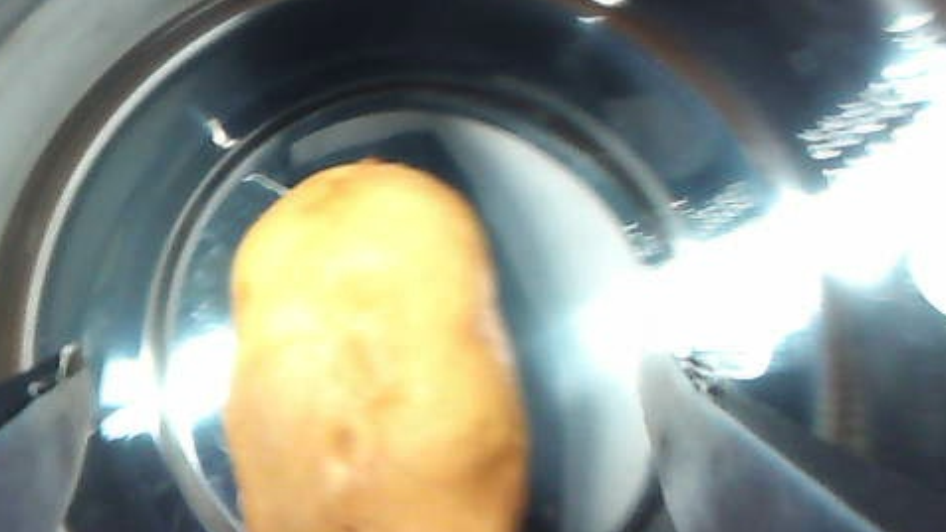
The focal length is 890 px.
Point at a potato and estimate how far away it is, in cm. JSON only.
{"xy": [375, 489], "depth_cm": 9.9}
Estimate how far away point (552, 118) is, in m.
0.238
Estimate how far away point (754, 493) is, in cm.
8.6
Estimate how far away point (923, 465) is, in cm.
16.4
